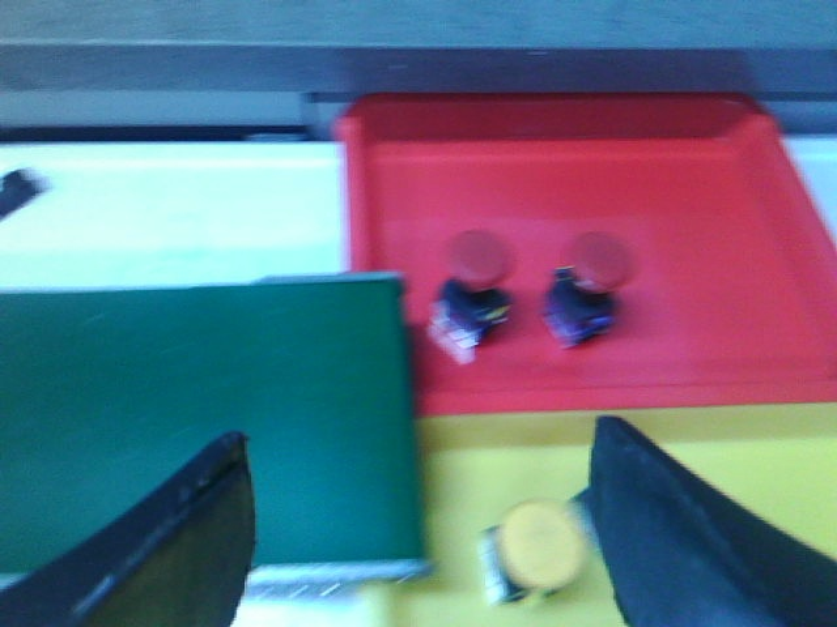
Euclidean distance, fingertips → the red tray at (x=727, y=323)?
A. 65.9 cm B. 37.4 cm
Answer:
B
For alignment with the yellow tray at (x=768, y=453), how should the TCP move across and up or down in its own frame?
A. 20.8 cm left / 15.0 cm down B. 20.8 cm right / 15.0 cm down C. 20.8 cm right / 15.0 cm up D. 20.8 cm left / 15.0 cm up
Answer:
B
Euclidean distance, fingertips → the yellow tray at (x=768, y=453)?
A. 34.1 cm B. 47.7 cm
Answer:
A
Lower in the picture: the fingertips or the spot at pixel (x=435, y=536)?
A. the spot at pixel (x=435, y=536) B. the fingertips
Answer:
A
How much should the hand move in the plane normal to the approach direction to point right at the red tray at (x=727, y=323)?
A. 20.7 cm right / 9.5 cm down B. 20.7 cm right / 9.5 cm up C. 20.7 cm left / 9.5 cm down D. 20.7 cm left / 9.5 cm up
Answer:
A
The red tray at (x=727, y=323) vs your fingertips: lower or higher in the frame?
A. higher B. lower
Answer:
A
